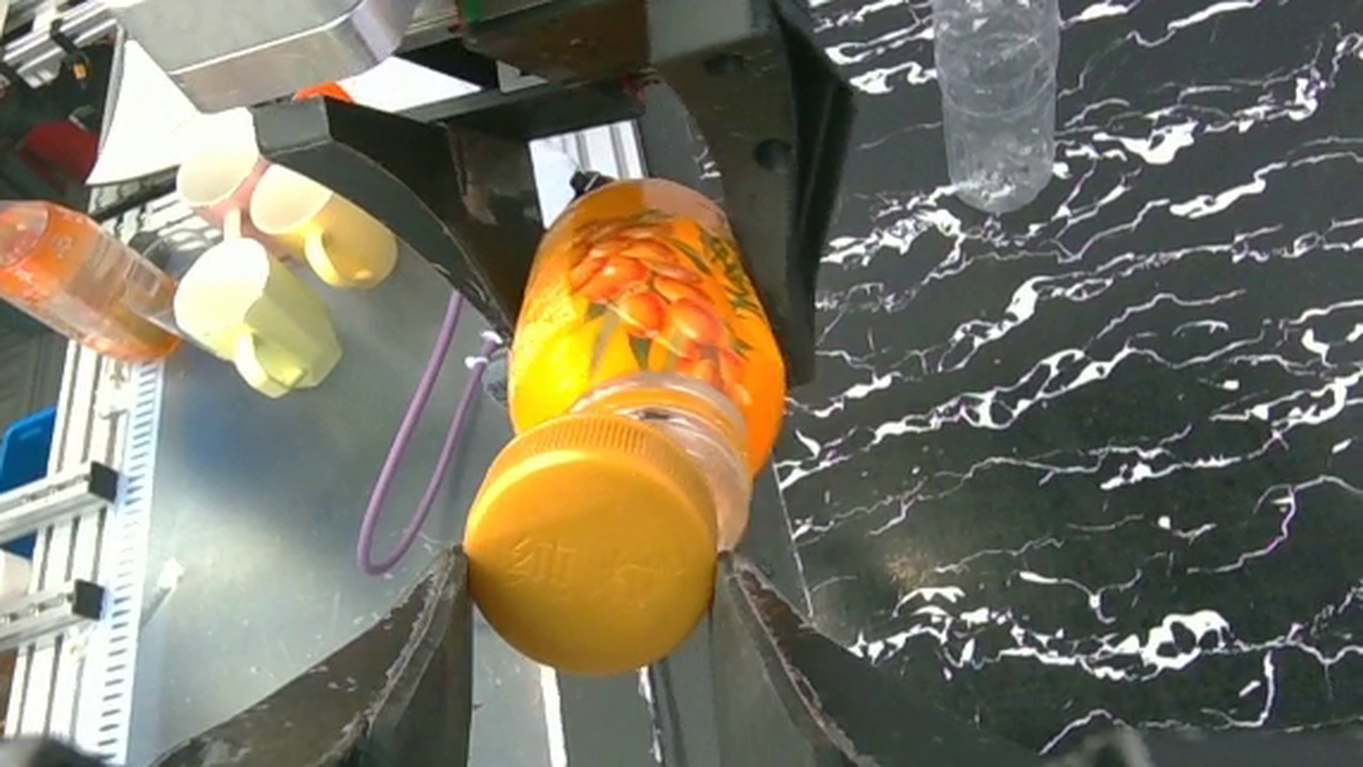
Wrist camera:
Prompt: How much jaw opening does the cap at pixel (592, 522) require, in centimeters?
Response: 3.6 cm.

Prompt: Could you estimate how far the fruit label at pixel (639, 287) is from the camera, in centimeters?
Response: 19.6 cm.

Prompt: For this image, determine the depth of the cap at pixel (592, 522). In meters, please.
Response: 0.134 m.

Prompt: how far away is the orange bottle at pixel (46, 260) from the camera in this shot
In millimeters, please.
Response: 732 mm.

